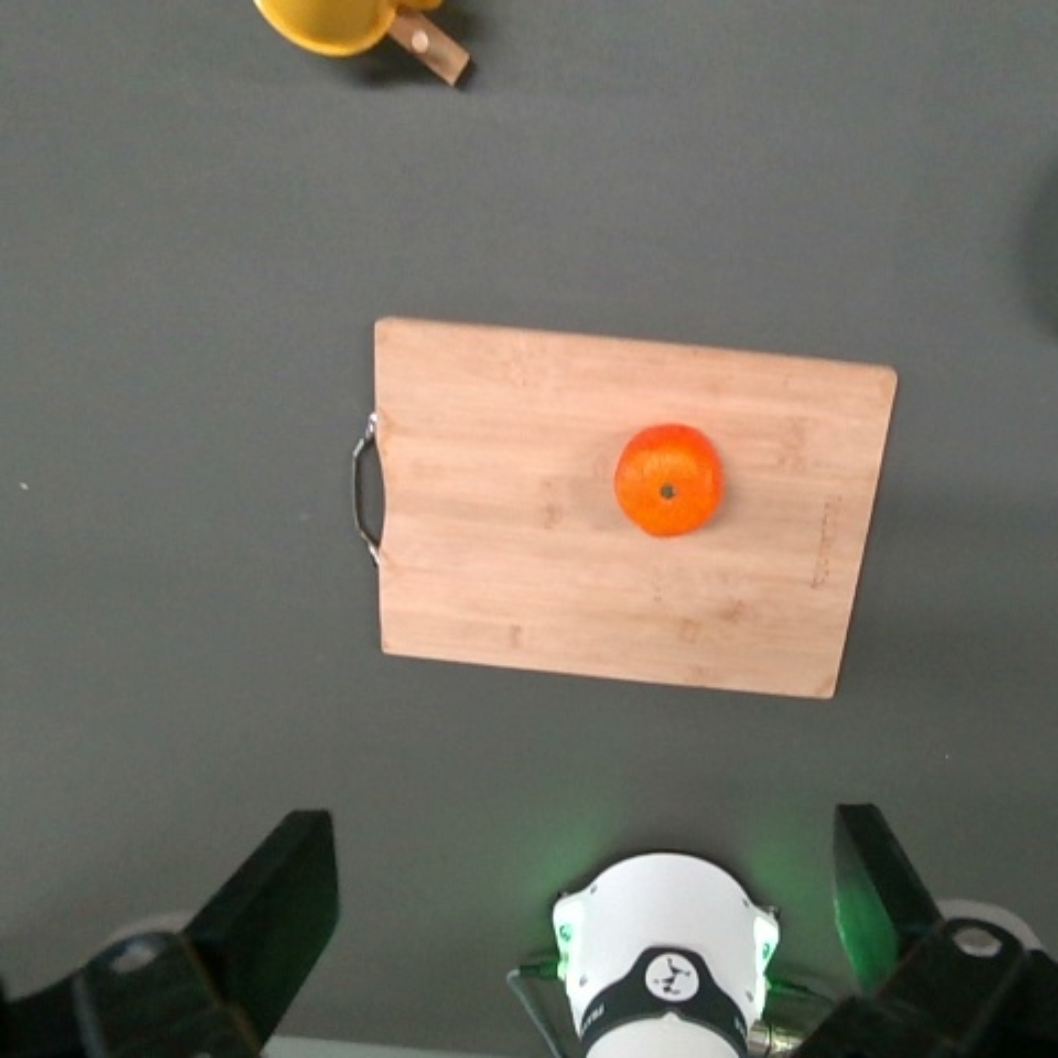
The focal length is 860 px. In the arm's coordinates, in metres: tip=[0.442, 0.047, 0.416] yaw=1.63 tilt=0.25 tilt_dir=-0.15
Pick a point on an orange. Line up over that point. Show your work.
Orange: pixel (666, 472)
Going straight down, the gripper lands at: (656, 438)
Gap right in the image ≈ 0.006 m
Gap up in the image ≈ -0.016 m
Image right, in the arm's axes = (cos(yaw), sin(yaw)) = (cos(1.63), sin(1.63)) = (-0.059, 0.998)
Image up, in the arm's axes = (-sin(yaw), cos(yaw)) = (-0.998, -0.059)
Move = gap right * image right + gap up * image up = 0.006 * (-0.059, 0.998) + (-0.016) * (-0.998, -0.059) = (0.016, 0.007) m
Goal = tip + move = (0.442, 0.047) + (0.016, 0.007) = (0.458, 0.054) m
Distance to move = sqrt(0.016^2 + 0.007^2) = 0.017 m
Lined up before the move (within 0.02 m)? 0.017 < 0.02, so yes
